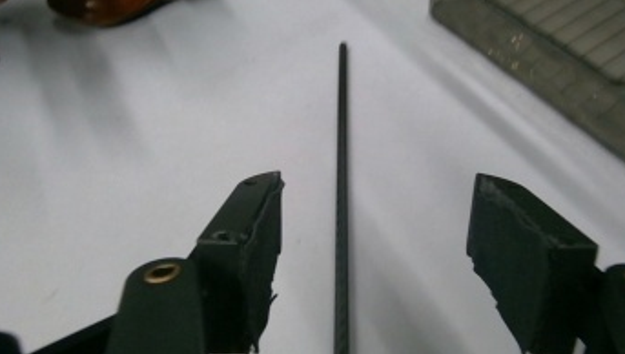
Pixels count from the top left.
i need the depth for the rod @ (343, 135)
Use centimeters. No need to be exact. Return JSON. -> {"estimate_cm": 19}
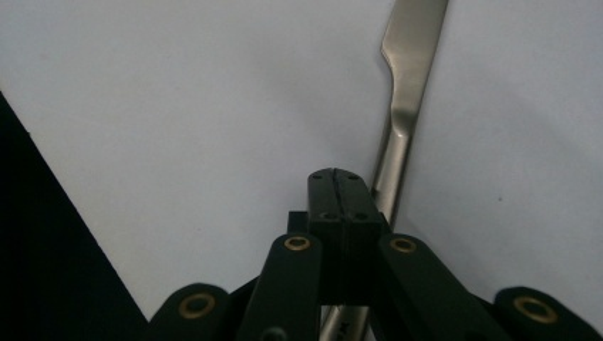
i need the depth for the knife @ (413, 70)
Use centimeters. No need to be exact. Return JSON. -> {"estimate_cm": 12}
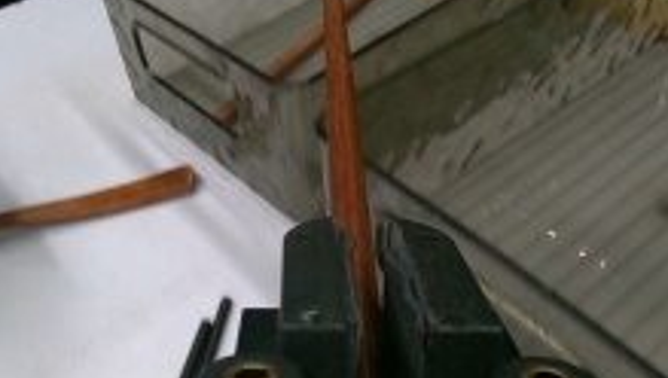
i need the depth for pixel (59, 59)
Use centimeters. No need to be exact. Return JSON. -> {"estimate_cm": 40}
